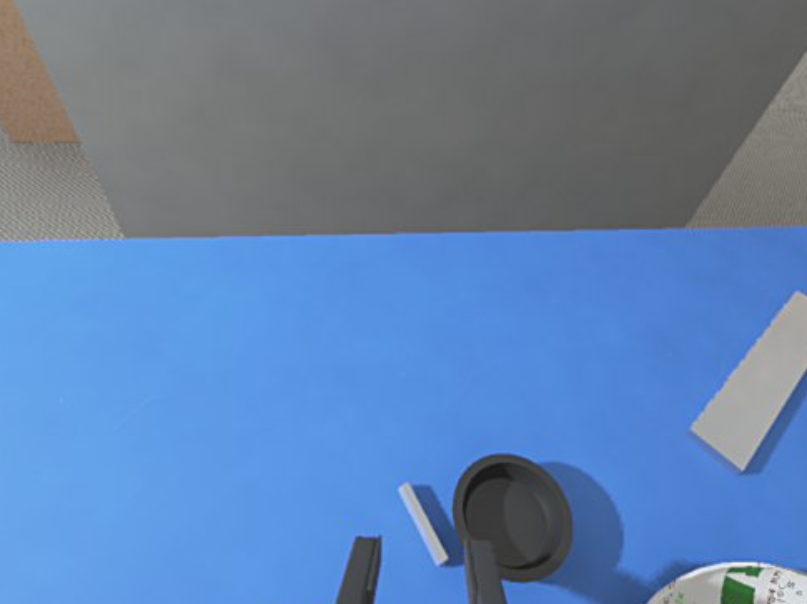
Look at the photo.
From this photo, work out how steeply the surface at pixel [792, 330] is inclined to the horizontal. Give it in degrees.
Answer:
0 degrees.
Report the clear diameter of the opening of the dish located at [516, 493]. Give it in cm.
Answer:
5 centimetres.
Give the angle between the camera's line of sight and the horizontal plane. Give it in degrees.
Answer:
48 degrees.
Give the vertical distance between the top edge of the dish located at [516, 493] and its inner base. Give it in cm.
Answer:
1 centimetre.
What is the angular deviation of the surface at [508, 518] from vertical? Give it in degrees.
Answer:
90 degrees.
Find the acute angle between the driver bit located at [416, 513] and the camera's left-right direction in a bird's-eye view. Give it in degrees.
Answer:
62 degrees.
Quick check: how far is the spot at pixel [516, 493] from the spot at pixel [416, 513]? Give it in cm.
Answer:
5 centimetres.
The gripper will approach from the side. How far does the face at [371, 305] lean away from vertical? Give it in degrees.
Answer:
90 degrees.
